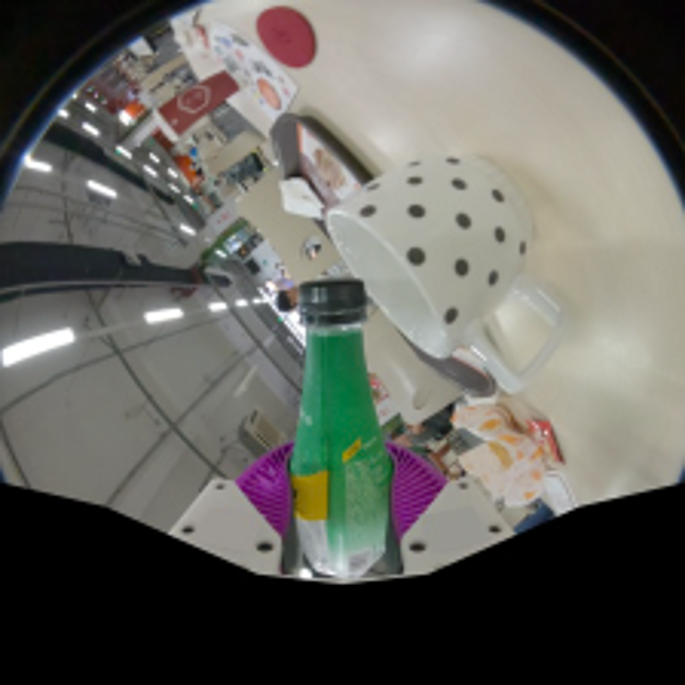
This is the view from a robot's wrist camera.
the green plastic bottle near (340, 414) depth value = 0.3 feet.
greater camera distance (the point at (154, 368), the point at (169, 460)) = The point at (154, 368).
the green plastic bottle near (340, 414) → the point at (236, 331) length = 23.6 feet.
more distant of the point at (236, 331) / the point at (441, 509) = The point at (236, 331).
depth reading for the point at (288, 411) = 22.9 feet.
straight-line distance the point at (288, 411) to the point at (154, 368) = 13.4 feet.
